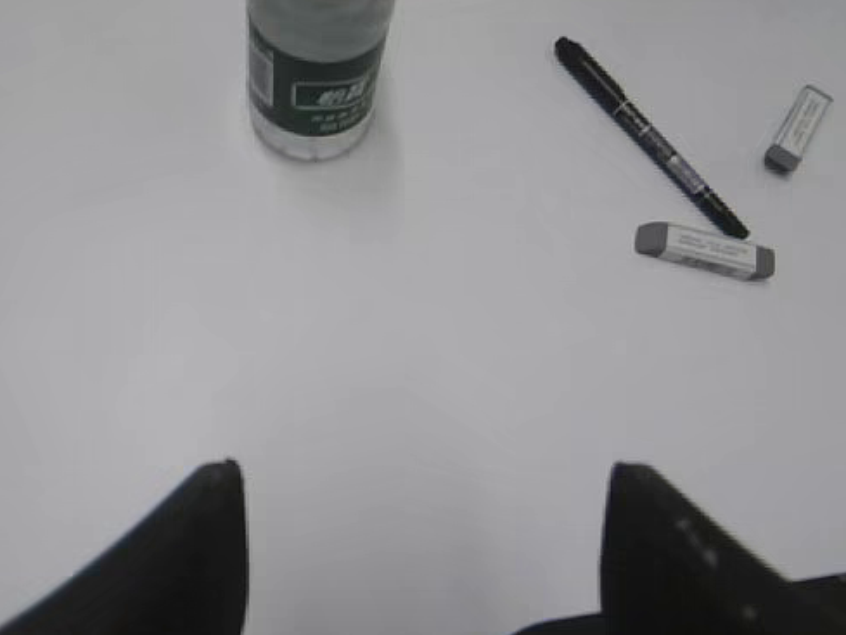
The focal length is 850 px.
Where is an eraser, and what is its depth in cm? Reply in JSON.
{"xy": [679, 244], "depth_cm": 40.7}
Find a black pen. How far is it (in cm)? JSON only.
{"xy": [571, 54], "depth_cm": 44.4}
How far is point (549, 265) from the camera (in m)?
0.403
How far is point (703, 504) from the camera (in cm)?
37.0
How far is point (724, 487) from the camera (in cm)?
37.4
